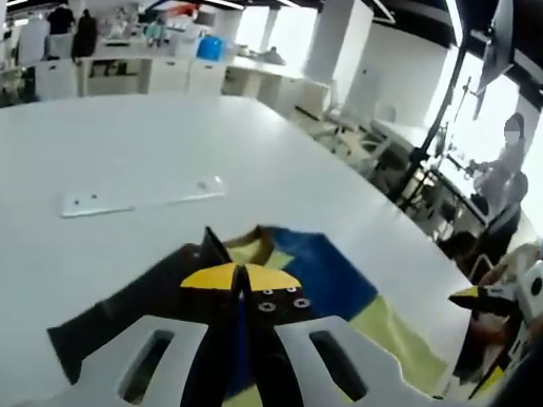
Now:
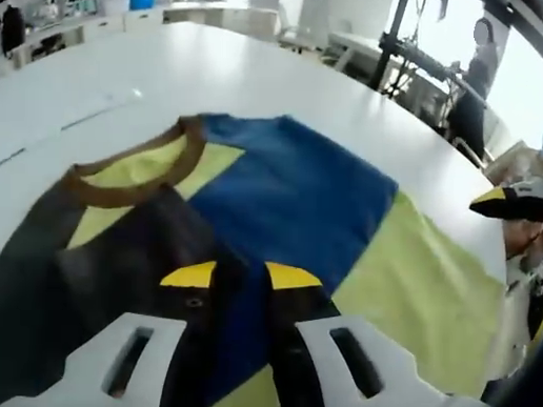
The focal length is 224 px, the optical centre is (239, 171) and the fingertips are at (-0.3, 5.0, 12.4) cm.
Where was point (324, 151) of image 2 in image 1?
[336, 261]
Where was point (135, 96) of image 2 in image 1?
[220, 191]
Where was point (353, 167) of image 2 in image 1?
[351, 276]
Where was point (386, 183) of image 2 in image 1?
[369, 289]
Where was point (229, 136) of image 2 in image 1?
[287, 245]
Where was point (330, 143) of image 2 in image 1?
[342, 258]
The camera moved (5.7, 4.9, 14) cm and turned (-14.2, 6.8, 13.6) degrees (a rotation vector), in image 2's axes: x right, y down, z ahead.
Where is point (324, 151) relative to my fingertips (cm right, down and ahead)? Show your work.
In image 1: (336, 261)
Lens distortion: too large to triangulate
Depth ~ 20.0 cm
Right of the camera ~ 8.1 cm
Down from the camera ~ -1.8 cm
From the fingertips = (right, down, depth) - fingertips = (8.1, -1.8, 20.0) - (-0.3, 5.0, 12.4) = (8.4, -6.8, 7.6) cm
Between the fingers? no
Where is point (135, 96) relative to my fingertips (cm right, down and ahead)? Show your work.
In image 1: (220, 191)
Lens distortion: too large to triangulate
Depth ~ 26.6 cm
Right of the camera ~ -14.0 cm
Down from the camera ~ -10.1 cm
From the fingertips = (right, down, depth) - fingertips = (-14.0, -10.1, 26.6) - (-0.3, 5.0, 12.4) = (-13.7, -15.1, 14.2) cm
Between the fingers? no
